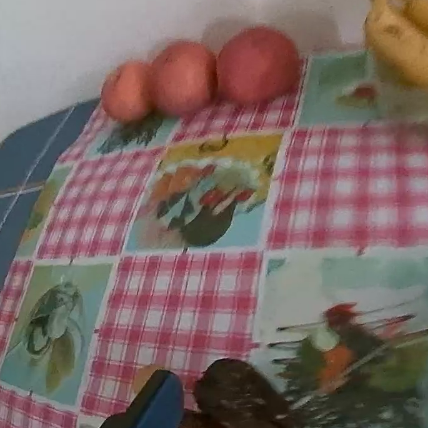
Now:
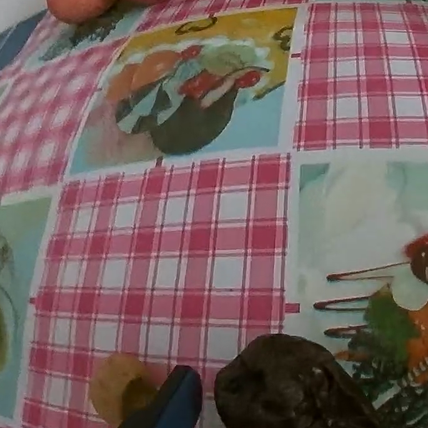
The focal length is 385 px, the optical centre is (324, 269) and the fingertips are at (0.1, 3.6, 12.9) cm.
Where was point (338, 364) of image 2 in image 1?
[268, 380]
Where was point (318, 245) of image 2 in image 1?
[274, 309]
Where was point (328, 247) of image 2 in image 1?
[280, 311]
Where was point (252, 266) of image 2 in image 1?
[235, 320]
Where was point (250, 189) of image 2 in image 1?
[238, 273]
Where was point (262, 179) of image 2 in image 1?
[245, 267]
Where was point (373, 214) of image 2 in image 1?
[308, 291]
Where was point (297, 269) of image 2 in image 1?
[260, 323]
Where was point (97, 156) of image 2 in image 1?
[145, 241]
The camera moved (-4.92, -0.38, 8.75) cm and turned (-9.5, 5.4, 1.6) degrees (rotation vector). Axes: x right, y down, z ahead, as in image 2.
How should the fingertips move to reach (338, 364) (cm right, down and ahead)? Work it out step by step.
In image 1: (268, 380)
Lens distortion: small
Without the rotation = (268, 380) rotated by (9.5, -5.4, -1.6) degrees = (235, 317)
Shift in x = 235 - 338 = -103 px
Pixels from centre = 235 - 324 = -89 px
Depth = (focal length * move right - pixels from centre * move ahead) / shift = (385 * (-4.92) - (-89) * 8.75) / (-103) = (-1894.2 - (-778.75)) / (-103) = -1115.45 / (-103) = 10.8 cm
Right of the camera = (x - centre x) * depth / focal length = (338 - 324) * 10.8 / 385 = 0.4 cm
Down from the camera = (y - centre y) * depth / focal length = (364 - 269) * 10.8 / 385 = 2.7 cm
From the fingertips = (right, down, depth) - fingertips = (0.4, 2.7, 10.8) - (0.1, 3.6, 12.9) = (0.3, -0.9, -2.1) cm
Would the fingertips close on that exact spot? maybe
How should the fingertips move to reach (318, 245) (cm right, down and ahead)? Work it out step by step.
In image 1: (274, 309)
Lens distortion: small
Without the rotation = (274, 309) rotated by (9.5, -5.4, -1.6) degrees = (237, 247)
Shift in x = 237 - 318 = -81 px
Pixels from centre = 237 - 324 = -87 px
Depth = (focal length * move right - pixels from centre * move ahead) / shift = (385 * (-4.92) - (-87) * 8.75) / (-81) = (-1894.2 - (-761.25)) / (-81) = -1132.95 / (-81) = 14.0 cm
Right of the camera = (x - centre x) * depth / focal length = (318 - 324) * 14.0 / 385 = -0.2 cm
Down from the camera = (y - centre y) * depth / focal length = (245 - 269) * 14.0 / 385 = -0.9 cm
From the fingertips = (right, down, depth) - fingertips = (-0.2, -0.9, 14.0) - (0.1, 3.6, 12.9) = (-0.3, -4.5, 1.1) cm
Would the fingertips close on that exact spot? no
